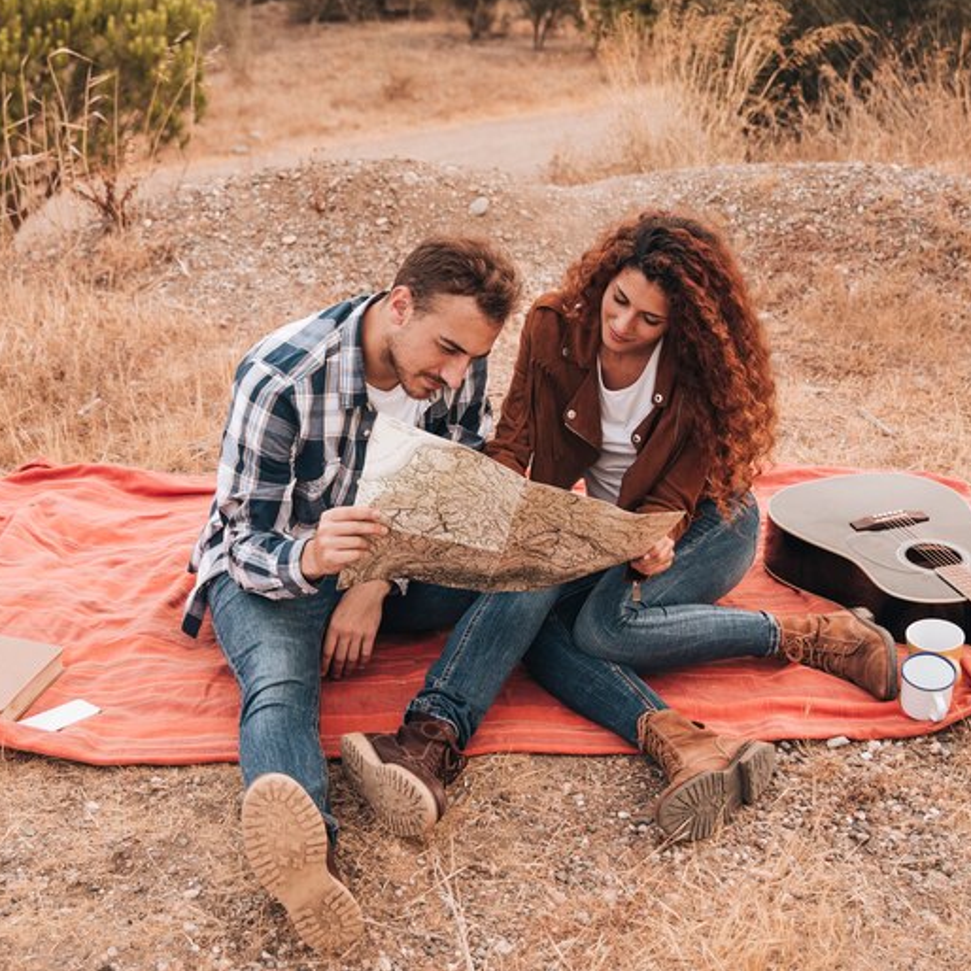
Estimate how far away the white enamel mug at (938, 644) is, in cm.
292.0
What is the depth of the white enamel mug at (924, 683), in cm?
277.9
